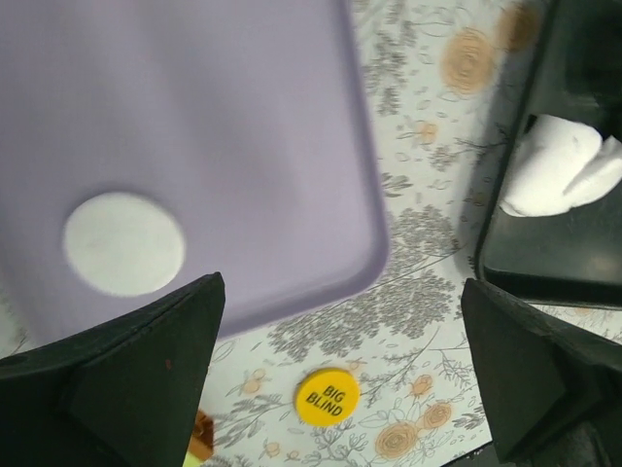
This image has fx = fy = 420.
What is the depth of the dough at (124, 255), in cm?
25.3
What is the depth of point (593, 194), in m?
0.313
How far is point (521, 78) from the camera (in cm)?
29.0
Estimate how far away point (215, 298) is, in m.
0.141
